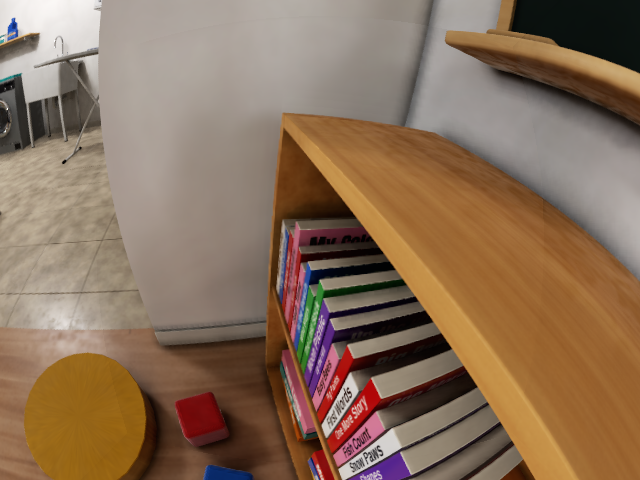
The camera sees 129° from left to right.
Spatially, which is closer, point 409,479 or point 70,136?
point 409,479

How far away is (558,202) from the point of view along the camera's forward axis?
0.271 metres

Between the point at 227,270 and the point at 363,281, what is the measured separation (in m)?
0.432

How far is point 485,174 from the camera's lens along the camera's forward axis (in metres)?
0.295

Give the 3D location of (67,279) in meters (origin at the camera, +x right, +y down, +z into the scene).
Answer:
(-0.991, 0.155, 0.801)

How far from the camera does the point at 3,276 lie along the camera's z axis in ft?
2.241

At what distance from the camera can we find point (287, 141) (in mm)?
382

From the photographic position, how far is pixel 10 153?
173.7cm

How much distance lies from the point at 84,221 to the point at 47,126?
263.4cm

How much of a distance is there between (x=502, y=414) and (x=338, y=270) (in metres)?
0.265

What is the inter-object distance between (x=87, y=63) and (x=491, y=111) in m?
3.864

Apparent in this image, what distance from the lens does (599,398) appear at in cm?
6.5

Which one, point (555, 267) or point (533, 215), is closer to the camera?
point (555, 267)

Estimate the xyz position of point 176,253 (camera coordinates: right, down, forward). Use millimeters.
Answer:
(-315, 30, 572)

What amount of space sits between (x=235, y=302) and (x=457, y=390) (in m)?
0.611

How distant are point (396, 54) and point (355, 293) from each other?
460 mm

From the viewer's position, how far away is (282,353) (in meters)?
0.636

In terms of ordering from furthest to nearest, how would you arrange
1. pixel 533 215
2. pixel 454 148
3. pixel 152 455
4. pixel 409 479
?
pixel 152 455 > pixel 454 148 > pixel 533 215 > pixel 409 479

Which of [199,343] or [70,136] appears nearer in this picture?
[199,343]

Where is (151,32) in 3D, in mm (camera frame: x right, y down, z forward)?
(-267, -329, 311)

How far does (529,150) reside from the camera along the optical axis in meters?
0.303

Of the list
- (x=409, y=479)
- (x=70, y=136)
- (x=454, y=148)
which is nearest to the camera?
(x=409, y=479)

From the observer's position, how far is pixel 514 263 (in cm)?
14.1
